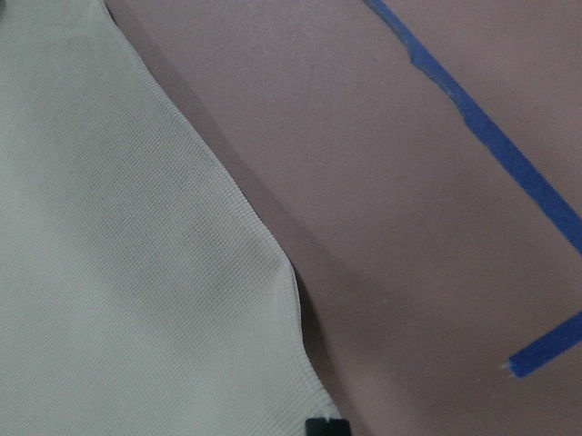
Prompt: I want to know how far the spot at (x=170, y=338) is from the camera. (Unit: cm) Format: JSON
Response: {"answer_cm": 23.4}

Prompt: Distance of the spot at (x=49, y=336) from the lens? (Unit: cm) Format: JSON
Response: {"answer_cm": 25.5}

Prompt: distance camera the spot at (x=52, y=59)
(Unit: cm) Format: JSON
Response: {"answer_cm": 27.3}

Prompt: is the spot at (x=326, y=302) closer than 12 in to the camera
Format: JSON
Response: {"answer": true}

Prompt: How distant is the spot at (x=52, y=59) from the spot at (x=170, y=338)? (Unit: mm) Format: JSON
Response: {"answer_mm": 196}

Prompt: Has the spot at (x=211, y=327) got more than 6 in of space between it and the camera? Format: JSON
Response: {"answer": true}

